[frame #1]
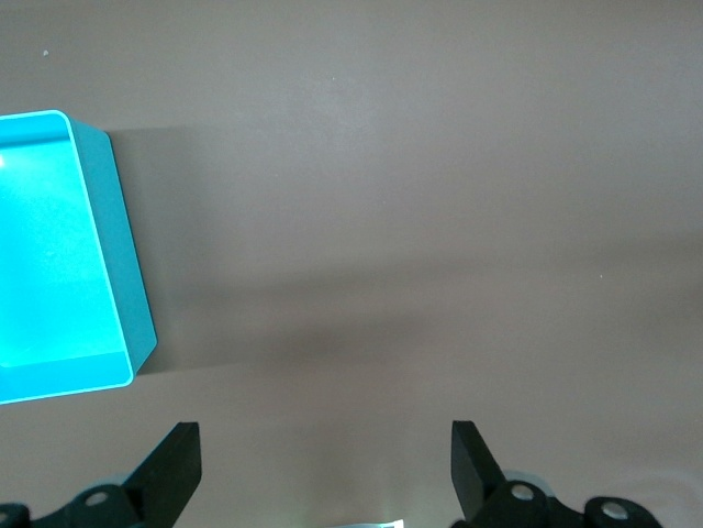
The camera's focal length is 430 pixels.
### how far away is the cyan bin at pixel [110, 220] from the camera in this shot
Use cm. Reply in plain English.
The range from the camera to the cyan bin at pixel [110, 220] is 50.3 centimetres.

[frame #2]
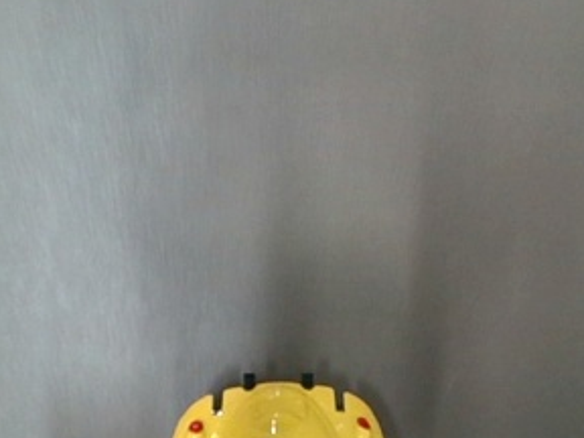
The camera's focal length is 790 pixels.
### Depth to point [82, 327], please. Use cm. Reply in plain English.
The image puts point [82, 327] at a depth of 16.6 centimetres.

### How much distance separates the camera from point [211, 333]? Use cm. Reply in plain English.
The camera is separated from point [211, 333] by 16.8 centimetres.

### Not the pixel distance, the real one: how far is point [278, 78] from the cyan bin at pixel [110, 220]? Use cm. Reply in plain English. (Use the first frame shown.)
Point [278, 78] and the cyan bin at pixel [110, 220] are 26.6 centimetres apart.

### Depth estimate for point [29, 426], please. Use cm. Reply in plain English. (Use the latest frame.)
The distance between the lens and point [29, 426] is 16.6 centimetres.

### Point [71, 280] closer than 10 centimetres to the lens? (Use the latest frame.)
No.

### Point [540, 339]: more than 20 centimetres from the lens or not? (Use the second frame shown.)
No.

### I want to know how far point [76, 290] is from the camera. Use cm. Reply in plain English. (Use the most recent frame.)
Looking through the camera, point [76, 290] is about 16.6 centimetres away.

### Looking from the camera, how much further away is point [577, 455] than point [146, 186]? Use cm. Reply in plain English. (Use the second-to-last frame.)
Point [577, 455] is more remote from the camera than point [146, 186] by 14.3 centimetres.

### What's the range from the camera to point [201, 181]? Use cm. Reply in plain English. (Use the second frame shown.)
Measured from the camera, point [201, 181] is 16.7 centimetres away.

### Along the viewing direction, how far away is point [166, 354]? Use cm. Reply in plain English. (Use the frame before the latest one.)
Point [166, 354] has a depth from the camera of 60.6 centimetres.

